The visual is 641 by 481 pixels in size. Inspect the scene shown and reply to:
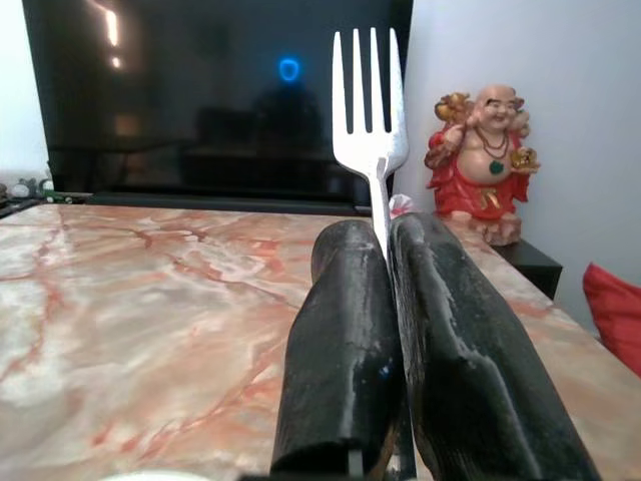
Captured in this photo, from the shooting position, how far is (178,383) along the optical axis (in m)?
0.34

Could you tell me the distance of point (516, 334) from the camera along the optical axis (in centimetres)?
6.5

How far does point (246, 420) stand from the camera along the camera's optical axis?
0.30 metres

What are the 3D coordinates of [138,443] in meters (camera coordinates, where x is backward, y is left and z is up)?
(-0.277, 0.126, -0.142)

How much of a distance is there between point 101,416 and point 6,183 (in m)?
1.48

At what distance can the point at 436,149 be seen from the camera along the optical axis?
113.2 centimetres

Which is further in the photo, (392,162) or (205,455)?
(205,455)

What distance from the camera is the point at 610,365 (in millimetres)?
396

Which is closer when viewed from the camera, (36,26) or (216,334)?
(216,334)

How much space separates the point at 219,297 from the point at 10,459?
247mm

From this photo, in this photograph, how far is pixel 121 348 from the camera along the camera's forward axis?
0.38m

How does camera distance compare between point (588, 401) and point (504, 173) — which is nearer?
point (588, 401)

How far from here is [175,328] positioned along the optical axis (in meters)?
0.42

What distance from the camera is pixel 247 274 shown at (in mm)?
548

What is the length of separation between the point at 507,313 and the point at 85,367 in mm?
383

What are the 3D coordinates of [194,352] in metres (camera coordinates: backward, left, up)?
(-0.377, 0.119, -0.107)

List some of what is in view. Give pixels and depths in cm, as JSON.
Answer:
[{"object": "silver fork", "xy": [372, 152], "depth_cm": 11.9}]

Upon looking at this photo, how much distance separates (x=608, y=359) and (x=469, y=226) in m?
0.80
